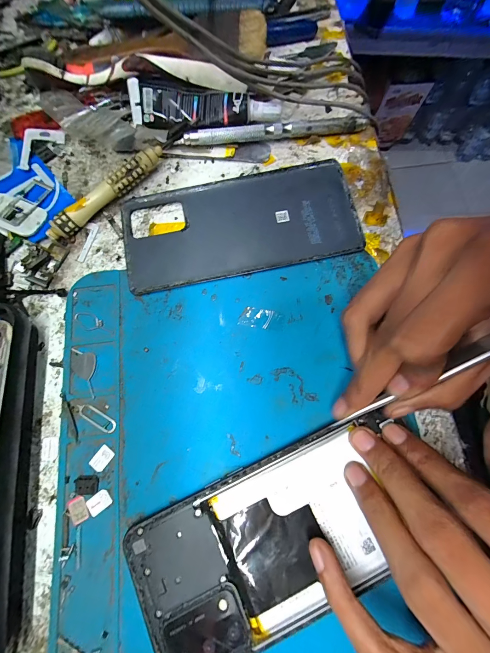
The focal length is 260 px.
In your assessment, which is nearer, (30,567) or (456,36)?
(30,567)

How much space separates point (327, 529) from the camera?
13.0 cm

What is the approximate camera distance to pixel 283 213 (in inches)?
6.96

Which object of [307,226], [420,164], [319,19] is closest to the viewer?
[307,226]

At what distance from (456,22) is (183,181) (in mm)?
1104

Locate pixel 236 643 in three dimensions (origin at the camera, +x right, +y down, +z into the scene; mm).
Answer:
(-4, 144, 120)

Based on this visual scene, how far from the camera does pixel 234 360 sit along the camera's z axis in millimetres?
158

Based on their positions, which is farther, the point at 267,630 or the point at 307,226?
the point at 307,226

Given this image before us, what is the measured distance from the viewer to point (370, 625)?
0.338ft

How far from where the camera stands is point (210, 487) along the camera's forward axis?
0.14 meters

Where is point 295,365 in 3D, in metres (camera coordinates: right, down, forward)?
(0.030, 0.023, 0.156)

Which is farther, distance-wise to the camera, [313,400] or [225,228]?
[225,228]

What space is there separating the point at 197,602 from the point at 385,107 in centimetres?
145.7

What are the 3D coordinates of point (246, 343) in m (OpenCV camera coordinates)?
(0.001, 0.010, 0.160)

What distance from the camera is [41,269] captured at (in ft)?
0.57

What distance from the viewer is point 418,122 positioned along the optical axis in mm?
1121

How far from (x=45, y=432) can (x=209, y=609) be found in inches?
4.87

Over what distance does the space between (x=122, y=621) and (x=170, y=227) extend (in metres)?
0.22

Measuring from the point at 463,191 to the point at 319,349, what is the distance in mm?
1677

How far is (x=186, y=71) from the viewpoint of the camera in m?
0.19

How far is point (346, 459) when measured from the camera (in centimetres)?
13.8

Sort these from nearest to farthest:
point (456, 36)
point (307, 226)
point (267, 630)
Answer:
point (267, 630) → point (307, 226) → point (456, 36)

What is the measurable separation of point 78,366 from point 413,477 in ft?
0.60
